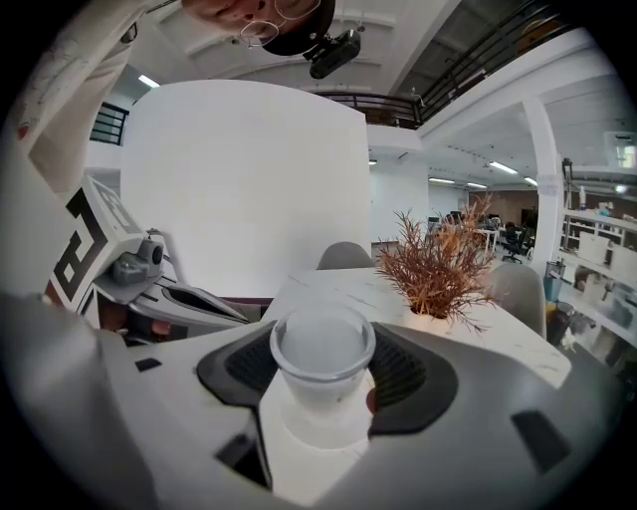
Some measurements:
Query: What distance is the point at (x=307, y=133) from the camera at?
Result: 1.21 m
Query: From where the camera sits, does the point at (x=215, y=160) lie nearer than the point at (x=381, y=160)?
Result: yes
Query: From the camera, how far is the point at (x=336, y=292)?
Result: 0.51 m
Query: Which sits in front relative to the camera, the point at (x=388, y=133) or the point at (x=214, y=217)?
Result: the point at (x=214, y=217)
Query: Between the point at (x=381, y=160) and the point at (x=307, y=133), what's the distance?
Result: 3.48 m
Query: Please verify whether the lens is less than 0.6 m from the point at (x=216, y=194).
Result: no
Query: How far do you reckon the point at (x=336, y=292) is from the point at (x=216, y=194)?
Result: 1.55 m
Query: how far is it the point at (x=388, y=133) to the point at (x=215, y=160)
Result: 3.13 m
